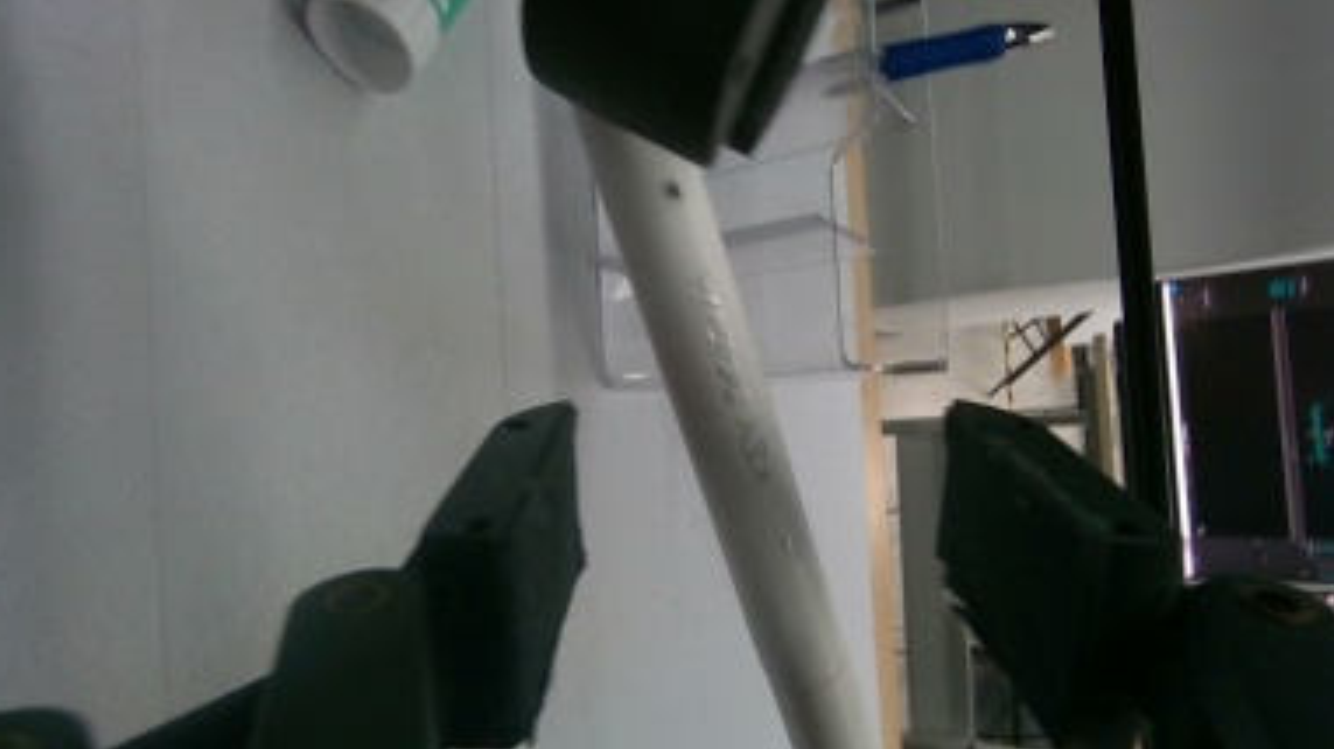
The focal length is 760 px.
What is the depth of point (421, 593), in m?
0.069
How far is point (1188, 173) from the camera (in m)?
1.440
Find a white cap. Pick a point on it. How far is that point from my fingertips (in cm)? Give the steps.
Where the fingertips would meet: at (752, 459), depth ≈ 11.2 cm
White cap: at (376, 33), depth ≈ 16.6 cm
Forward = object depth - fingertip depth = 16.6 - 11.2 = 5.4 cm
Right of the fingertips ≈ -7.8 cm
Down from the fingertips ≈ -9.0 cm
Straight-line distance = sqrt(forward^2 + right^2 + down^2) = sqrt(5.4^2 + (-7.8)^2 + (-9.0)^2) = 13.1 cm
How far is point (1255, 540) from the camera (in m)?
1.345
